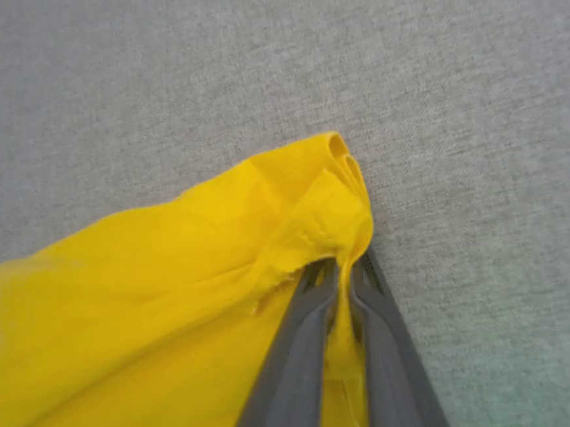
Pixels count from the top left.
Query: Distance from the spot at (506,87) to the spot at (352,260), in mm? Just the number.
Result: 65
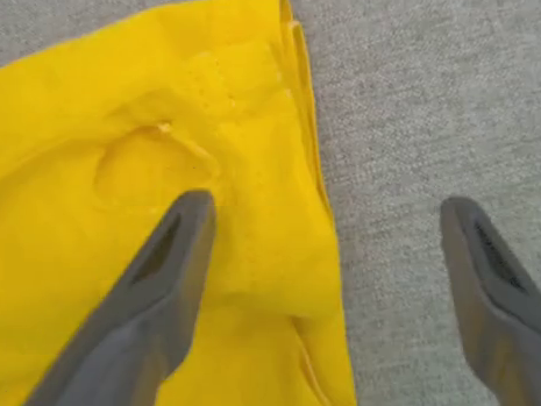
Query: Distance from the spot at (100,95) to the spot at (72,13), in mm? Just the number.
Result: 41
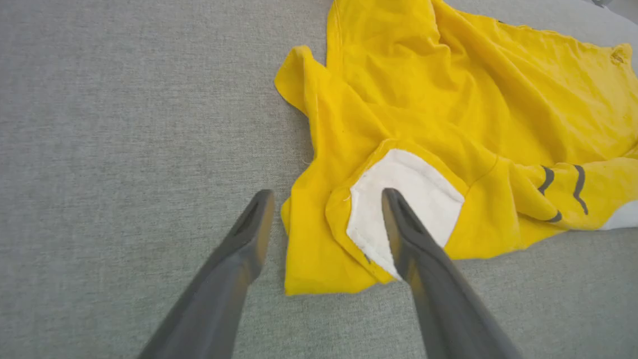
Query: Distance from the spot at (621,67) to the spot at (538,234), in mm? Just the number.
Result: 324
